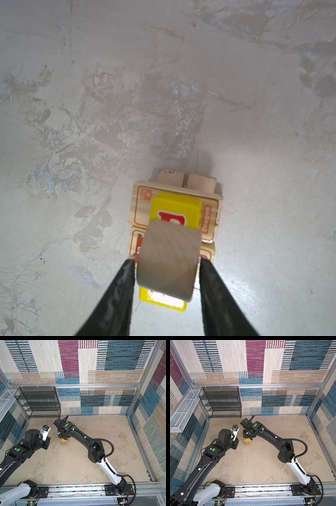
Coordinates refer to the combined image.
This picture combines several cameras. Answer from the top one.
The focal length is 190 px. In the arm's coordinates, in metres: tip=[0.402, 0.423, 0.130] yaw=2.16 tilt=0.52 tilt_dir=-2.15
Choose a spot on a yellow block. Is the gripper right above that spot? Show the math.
Yellow block: pixel (175, 205)
Where the gripper would land: (165, 273)
Gap right in the picture ≈ 0.002 m
Gap up in the picture ≈ 0.029 m
Picture right, in the arm's axes = (cos(yaw), sin(yaw)) = (cos(2.16), sin(2.16)) = (-0.556, 0.831)
Picture up, in the arm's axes = (-sin(yaw), cos(yaw)) = (-0.831, -0.556)
Move = gap right * picture right + gap up * picture up = 0.002 * (-0.556, 0.831) + 0.029 * (-0.831, -0.556) = (-0.025, -0.014) m
Target = tip + move = (0.402, 0.423) + (-0.025, -0.014) = (0.377, 0.409) m
Distance to move = sqrt((-0.025)^2 + (-0.014)^2) = 0.029 m
Lined up (within 0.02 m)? 0.029 >= 0.02, so no
